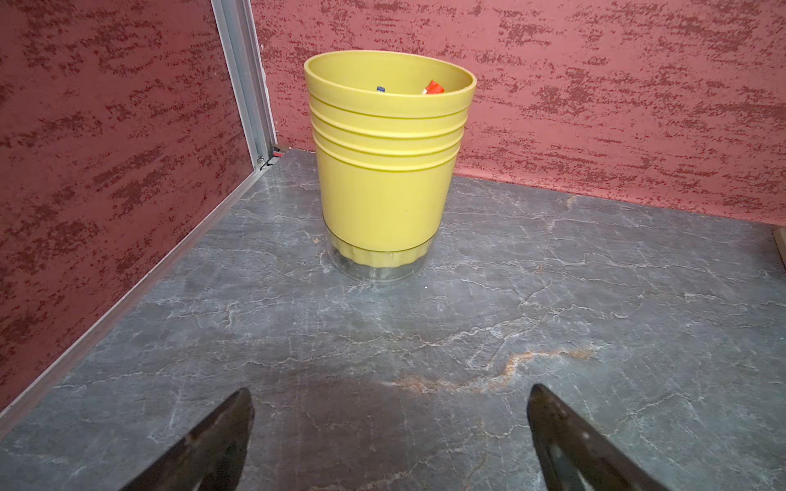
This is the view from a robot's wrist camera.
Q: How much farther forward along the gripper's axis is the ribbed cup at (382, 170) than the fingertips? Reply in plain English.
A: About 4.5 in, forward only.
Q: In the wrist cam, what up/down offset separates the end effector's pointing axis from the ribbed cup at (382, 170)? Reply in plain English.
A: Around 1.9 in up, I think.
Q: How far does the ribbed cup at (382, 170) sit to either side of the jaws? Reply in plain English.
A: I'd say 0.2 in left.
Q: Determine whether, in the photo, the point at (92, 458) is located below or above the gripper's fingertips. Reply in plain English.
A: In the photo, the point at (92, 458) is below the gripper's fingertips.
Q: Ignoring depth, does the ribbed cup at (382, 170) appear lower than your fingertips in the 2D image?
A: No.
